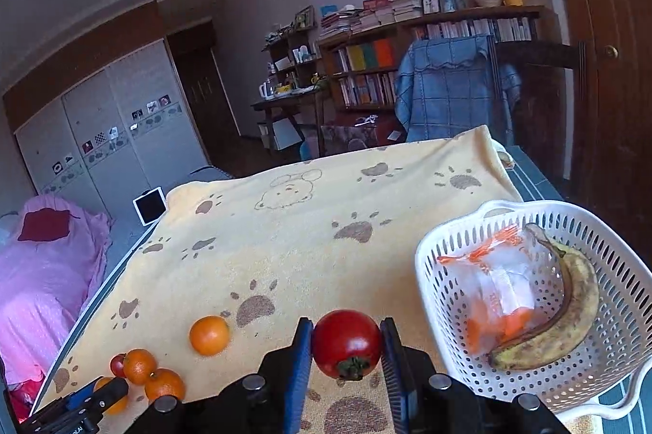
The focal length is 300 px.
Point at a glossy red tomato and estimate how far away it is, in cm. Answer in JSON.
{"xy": [346, 345], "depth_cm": 10.4}
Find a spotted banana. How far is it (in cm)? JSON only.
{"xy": [578, 310], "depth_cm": 16.0}
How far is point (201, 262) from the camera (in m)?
0.373
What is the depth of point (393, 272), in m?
0.287
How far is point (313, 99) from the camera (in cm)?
201.8
